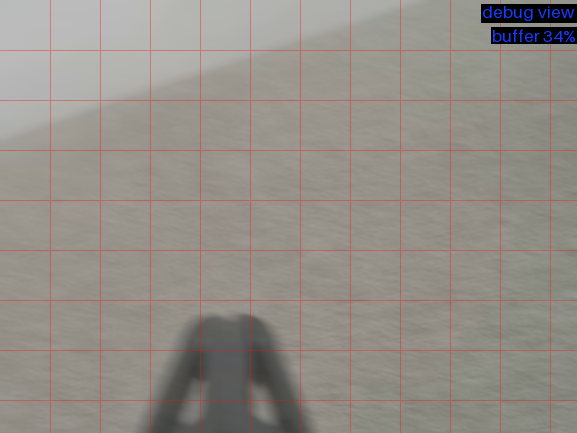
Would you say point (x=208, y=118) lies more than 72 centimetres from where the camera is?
no
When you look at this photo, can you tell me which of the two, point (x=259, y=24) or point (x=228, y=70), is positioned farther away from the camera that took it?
point (x=259, y=24)
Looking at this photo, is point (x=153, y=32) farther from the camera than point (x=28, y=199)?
yes
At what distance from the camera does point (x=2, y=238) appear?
32.4 centimetres
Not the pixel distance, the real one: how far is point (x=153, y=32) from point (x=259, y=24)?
9.5 centimetres
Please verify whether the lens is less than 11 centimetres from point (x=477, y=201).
no
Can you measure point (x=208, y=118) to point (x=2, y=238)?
12.3 centimetres
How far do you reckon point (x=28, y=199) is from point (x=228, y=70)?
14.9 centimetres
